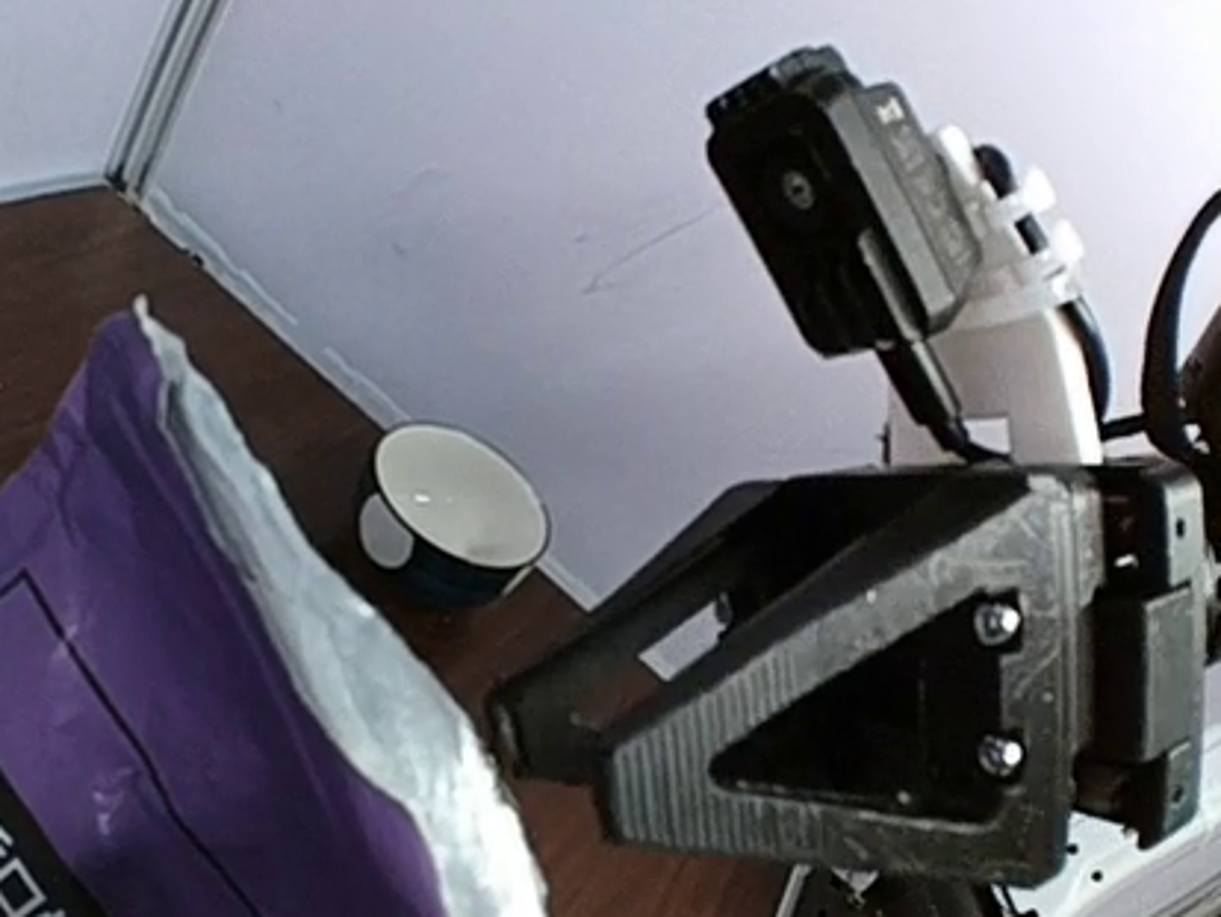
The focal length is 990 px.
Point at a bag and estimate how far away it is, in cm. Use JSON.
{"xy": [122, 909], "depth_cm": 12.1}
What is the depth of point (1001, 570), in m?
0.129
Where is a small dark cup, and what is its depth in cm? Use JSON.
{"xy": [449, 520], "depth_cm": 54.4}
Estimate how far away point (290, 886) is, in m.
0.112
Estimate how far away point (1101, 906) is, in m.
0.607
